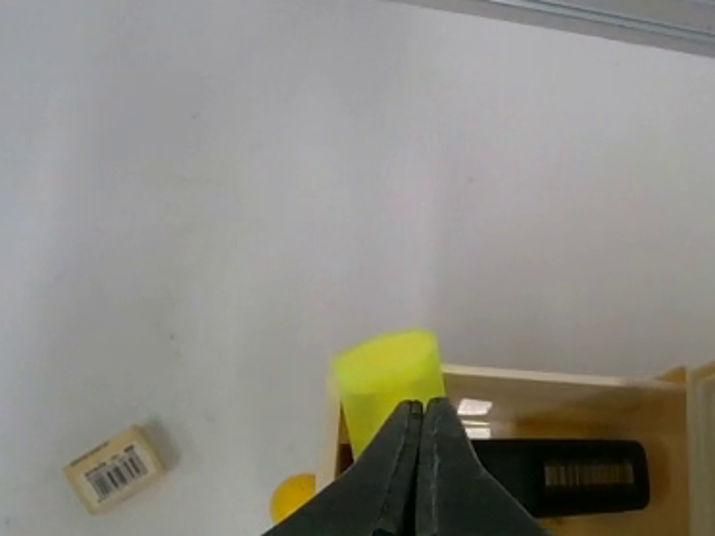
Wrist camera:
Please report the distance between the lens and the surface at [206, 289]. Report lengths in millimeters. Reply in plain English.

Roughly 355 mm.

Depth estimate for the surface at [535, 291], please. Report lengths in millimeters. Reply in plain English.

I'd estimate 371 mm.

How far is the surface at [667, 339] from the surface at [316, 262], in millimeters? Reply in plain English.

They're about 180 mm apart.

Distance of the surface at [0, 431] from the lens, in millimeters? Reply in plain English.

325 mm or so.

